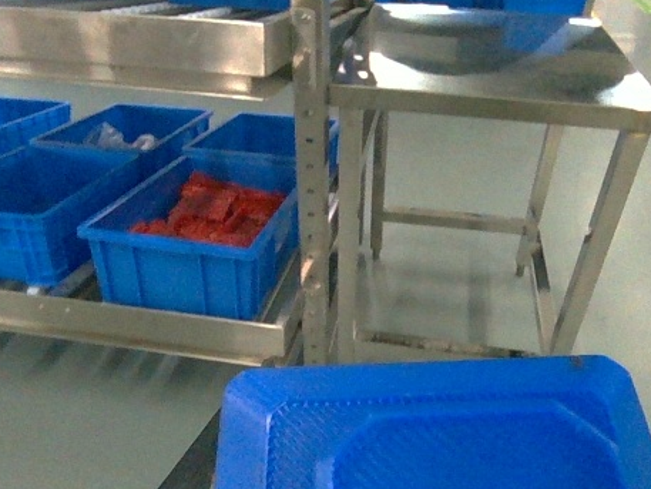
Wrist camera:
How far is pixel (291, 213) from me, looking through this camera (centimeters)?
~122.9 centimeters

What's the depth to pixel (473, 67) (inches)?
~41.5 inches

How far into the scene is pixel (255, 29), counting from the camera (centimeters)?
~76.6 centimeters

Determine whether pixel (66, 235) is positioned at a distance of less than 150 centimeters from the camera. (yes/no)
Yes

